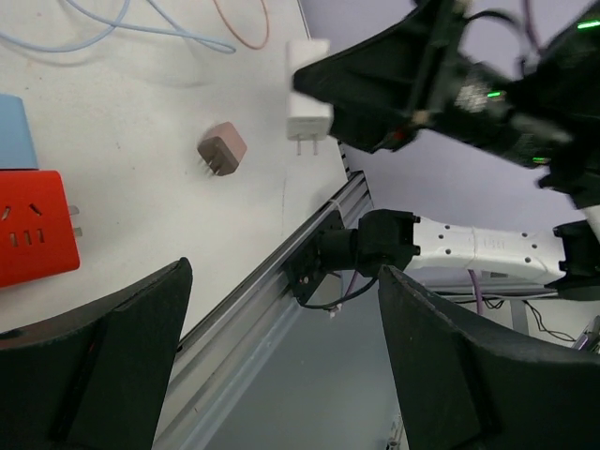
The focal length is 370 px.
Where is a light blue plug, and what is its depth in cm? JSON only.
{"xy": [17, 152], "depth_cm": 20.1}
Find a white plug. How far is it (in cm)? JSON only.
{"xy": [309, 116], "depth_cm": 29.2}
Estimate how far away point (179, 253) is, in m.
0.352
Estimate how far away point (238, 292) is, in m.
0.418
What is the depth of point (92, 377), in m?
0.079
